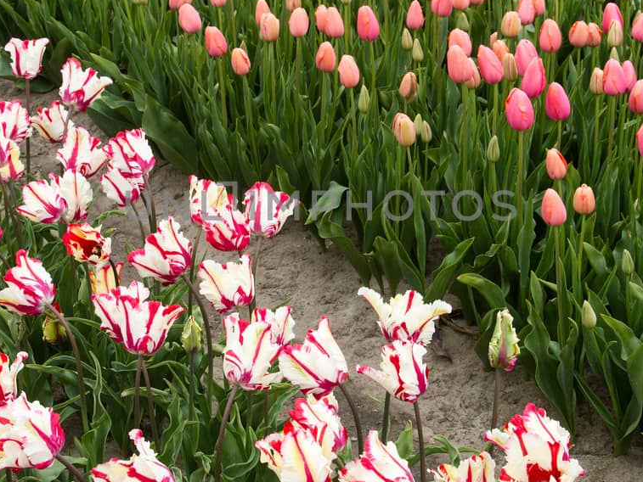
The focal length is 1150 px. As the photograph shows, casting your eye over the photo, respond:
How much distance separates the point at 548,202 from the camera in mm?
2490

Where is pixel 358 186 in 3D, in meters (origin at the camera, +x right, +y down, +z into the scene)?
(0.10, -0.15, 3.21)

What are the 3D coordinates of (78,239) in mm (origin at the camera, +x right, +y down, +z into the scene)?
(-489, -3, 2310)

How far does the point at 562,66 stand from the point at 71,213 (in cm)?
183

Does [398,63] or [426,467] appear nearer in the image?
[426,467]

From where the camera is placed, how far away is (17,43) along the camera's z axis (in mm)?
3028

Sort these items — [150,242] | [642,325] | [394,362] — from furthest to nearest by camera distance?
1. [642,325]
2. [150,242]
3. [394,362]

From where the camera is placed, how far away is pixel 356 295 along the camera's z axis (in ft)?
10.7

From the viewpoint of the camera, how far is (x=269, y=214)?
7.81ft

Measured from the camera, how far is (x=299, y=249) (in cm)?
350

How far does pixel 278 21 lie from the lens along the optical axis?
346 cm

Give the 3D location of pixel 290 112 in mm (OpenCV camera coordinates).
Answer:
(-96, -392, 3477)

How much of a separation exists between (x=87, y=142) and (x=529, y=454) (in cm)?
134

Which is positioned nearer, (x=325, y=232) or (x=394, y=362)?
(x=394, y=362)

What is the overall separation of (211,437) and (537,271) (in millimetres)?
918

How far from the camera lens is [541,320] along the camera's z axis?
2.67m

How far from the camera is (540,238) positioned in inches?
124

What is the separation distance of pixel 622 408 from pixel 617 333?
0.25 metres

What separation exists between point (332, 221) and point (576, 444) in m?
0.89

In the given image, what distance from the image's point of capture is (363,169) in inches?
126

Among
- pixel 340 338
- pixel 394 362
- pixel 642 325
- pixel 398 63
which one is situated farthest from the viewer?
pixel 398 63

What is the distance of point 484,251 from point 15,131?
1241 millimetres

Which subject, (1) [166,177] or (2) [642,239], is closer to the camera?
(2) [642,239]
